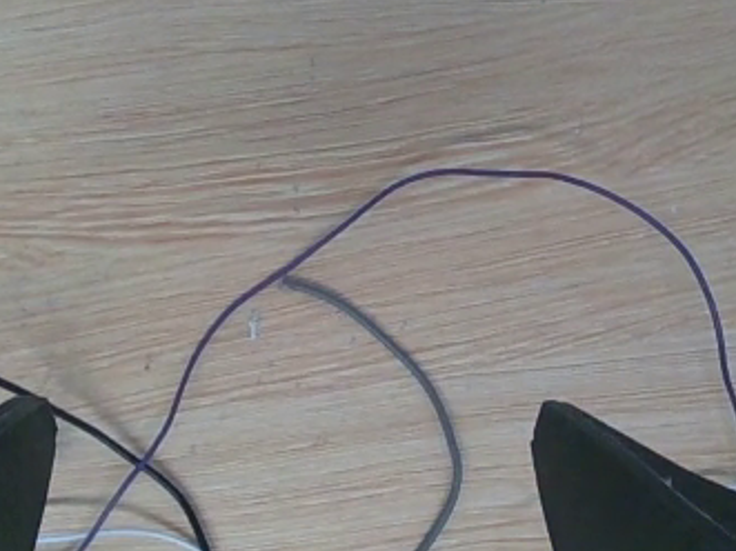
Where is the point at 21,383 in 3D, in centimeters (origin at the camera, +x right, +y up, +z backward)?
(-11.3, -3.5, -27.6)

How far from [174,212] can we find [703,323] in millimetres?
177

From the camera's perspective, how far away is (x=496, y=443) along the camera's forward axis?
285mm

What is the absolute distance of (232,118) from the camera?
0.286 meters

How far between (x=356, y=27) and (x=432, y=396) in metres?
0.123

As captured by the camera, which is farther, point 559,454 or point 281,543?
point 281,543

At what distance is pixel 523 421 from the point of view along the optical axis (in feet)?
0.937

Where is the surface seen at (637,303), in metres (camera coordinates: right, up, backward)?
(0.088, -0.009, -0.291)

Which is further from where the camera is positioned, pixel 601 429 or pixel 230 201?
pixel 230 201

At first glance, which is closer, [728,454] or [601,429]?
[601,429]

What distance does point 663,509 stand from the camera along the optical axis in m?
0.097

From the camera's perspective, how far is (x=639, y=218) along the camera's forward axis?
11.51 inches

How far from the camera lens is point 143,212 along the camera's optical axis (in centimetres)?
28.2

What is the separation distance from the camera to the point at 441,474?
283mm

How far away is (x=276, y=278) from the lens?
0.929 ft

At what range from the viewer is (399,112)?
0.290 meters

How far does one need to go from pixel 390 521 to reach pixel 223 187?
121 millimetres

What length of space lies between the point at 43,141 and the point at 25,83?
0.020 m

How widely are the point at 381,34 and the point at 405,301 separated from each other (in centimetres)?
8.8

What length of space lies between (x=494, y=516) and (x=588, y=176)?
11.5cm

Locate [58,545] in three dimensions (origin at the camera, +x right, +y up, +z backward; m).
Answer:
(-0.100, -0.087, -0.273)
